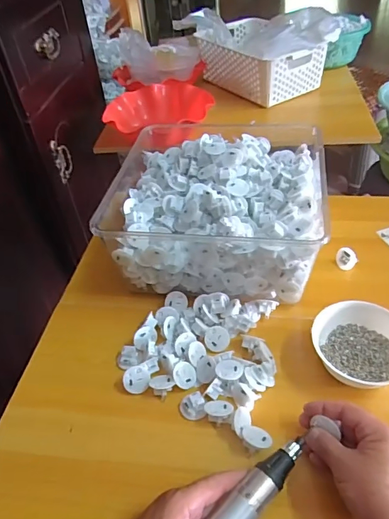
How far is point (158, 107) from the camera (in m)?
0.890
